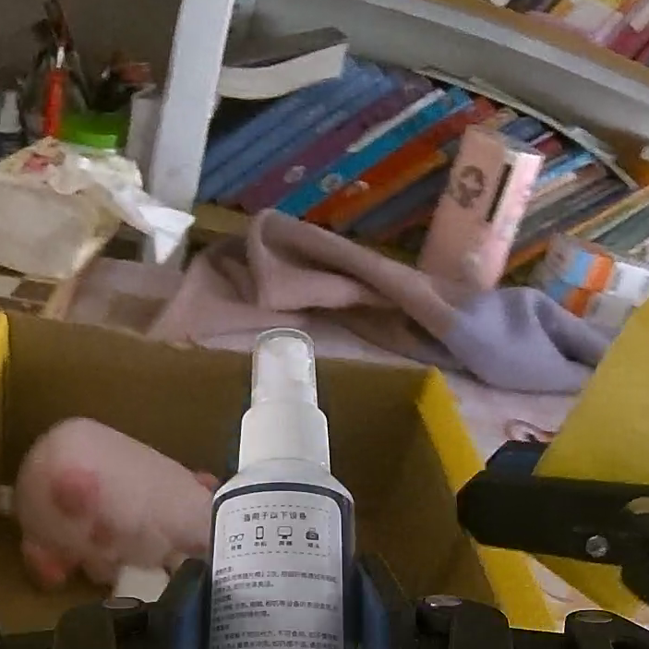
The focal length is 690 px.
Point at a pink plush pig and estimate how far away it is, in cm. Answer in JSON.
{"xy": [102, 509], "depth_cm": 30.6}
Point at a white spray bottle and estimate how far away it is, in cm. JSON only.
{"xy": [283, 552], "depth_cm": 12.8}
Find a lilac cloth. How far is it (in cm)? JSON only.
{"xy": [434, 313], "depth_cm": 59.0}
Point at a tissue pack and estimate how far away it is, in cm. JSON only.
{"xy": [51, 213], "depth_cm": 46.3}
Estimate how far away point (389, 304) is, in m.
0.606
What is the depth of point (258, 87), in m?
0.605
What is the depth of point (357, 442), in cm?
38.7
